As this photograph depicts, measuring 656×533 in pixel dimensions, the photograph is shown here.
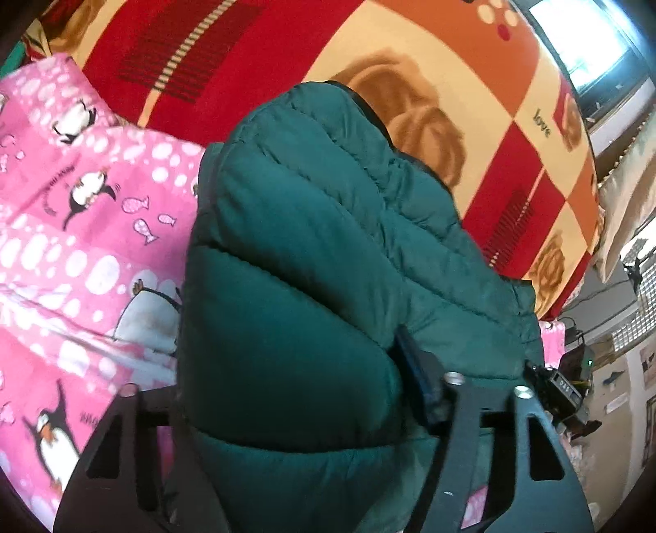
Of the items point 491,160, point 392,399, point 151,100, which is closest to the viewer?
point 392,399

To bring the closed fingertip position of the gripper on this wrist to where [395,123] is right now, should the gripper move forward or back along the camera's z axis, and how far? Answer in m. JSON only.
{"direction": "forward", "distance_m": 0.103}

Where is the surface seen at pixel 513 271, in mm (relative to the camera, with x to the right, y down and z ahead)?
(365, 4, 391)

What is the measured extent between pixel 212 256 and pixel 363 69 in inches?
9.85

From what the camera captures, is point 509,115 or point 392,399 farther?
point 509,115

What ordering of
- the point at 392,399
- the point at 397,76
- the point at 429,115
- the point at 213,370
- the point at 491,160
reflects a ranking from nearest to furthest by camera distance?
the point at 213,370 → the point at 392,399 → the point at 397,76 → the point at 429,115 → the point at 491,160

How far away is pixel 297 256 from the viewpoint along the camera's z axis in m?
0.088

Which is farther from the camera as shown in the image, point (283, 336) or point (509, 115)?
point (509, 115)

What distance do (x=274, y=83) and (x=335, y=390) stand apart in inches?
10.05

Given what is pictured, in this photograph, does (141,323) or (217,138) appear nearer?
(141,323)

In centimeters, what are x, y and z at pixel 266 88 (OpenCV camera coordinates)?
(-5.6, -17.4, 19.5)

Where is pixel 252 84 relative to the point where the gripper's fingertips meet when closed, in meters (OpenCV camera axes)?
(-0.070, -0.213, 0.059)

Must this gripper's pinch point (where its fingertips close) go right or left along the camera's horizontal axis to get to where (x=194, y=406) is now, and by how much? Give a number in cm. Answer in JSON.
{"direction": "left", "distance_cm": 3.7}

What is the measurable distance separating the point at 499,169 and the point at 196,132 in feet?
1.272

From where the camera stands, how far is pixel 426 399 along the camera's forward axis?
0.231 ft

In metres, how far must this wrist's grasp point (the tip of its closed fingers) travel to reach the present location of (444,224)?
0.111

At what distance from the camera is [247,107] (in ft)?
0.650

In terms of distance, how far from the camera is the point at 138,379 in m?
0.089

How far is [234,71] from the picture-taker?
0.179 meters

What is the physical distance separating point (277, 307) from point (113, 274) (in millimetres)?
102

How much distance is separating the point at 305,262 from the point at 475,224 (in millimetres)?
327

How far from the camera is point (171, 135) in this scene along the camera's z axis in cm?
17.7

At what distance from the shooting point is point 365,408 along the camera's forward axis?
0.078 meters

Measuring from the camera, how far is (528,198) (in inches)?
12.61

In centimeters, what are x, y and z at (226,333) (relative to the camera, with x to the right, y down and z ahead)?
(-2.9, 1.9, 6.8)

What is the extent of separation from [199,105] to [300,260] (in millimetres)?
214

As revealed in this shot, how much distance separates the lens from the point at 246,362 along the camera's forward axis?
0.067 meters
